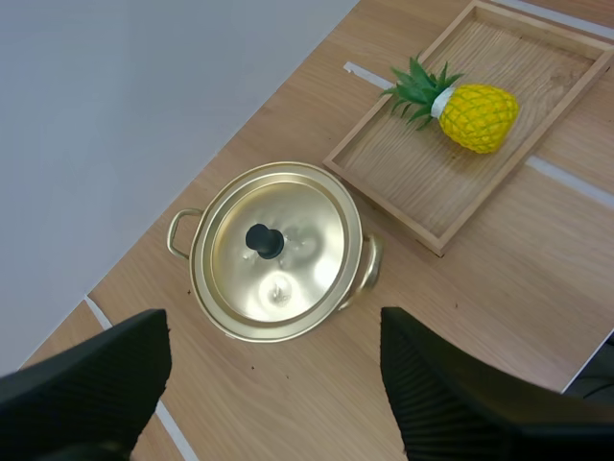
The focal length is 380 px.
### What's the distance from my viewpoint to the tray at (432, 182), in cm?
38.4 centimetres

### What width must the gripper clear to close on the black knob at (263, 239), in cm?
2.3 centimetres

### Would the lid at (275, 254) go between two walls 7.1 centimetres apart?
no

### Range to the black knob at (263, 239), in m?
0.314 metres

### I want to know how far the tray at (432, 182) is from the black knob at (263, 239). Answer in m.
0.187 metres

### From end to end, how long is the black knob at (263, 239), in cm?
3.3 centimetres

